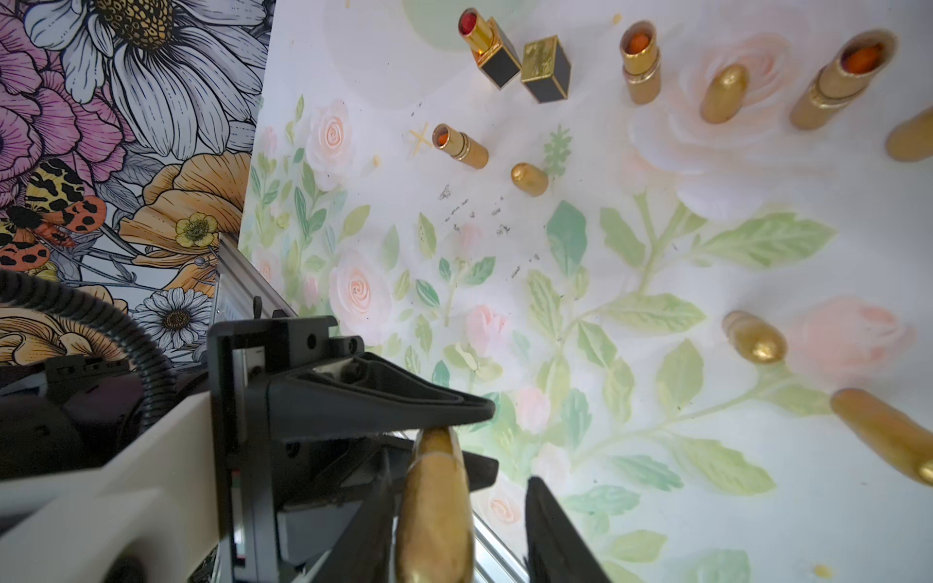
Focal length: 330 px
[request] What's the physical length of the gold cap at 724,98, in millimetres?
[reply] 34 mm
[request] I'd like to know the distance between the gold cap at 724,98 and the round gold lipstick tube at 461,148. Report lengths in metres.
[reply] 0.163 m
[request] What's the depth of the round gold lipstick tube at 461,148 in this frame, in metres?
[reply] 0.256 m
